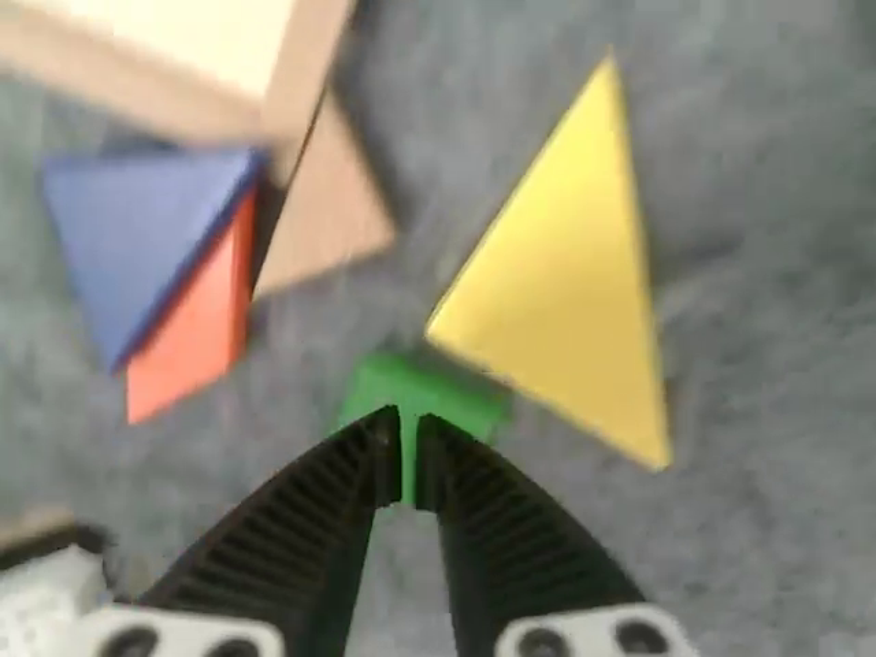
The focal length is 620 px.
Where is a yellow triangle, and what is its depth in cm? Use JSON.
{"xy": [545, 308], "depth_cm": 14.0}
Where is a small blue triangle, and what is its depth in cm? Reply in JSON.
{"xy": [138, 218], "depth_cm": 12.3}
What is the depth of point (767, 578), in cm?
17.8
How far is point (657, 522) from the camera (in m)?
0.171
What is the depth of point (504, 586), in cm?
8.3
